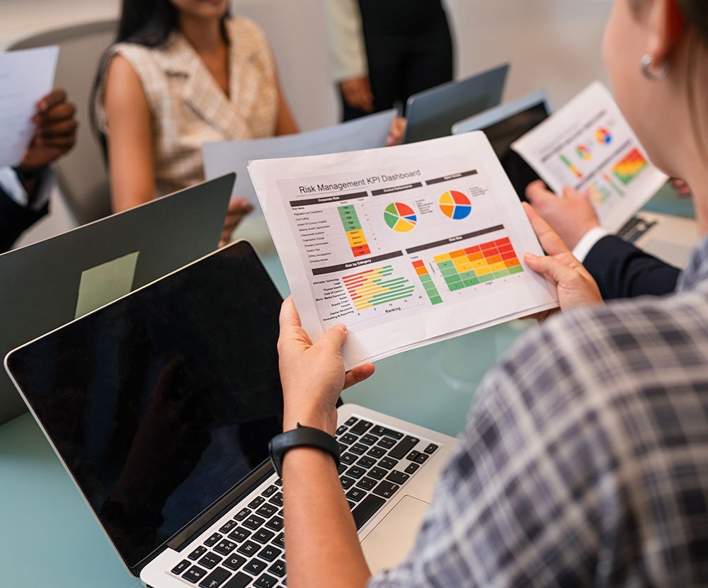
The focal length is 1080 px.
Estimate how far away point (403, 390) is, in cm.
119.5
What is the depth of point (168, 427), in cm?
98.6
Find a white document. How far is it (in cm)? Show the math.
Position in the image: (401, 243)
Edge pixels: (267, 221), (554, 289)
Size in pixels = √((554 - 267)² + (289 - 221)²) = 295 px
Actual size ≈ 28.7 cm
Depth = focal length × actual size / size in pixels = 1080 × 28.7 / 295 = 105.1 cm
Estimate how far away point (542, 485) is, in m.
0.680
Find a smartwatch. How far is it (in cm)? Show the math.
Position in the image: (301, 441)
Edge pixels: (268, 448), (336, 440)
Size in pixels = √((336 - 268)² + (448 - 440)²) = 68 px
Actual size ≈ 5.6 cm
Depth = focal length × actual size / size in pixels = 1080 × 5.6 / 68 = 88.9 cm
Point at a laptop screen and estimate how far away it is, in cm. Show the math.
Position in the image: (163, 395)
Edge pixels: (93, 508), (254, 253)
Size in pixels = √((254 - 93)² + (508 - 253)²) = 302 px
Actual size ≈ 27.7 cm
Depth = focal length × actual size / size in pixels = 1080 × 27.7 / 302 = 99.1 cm
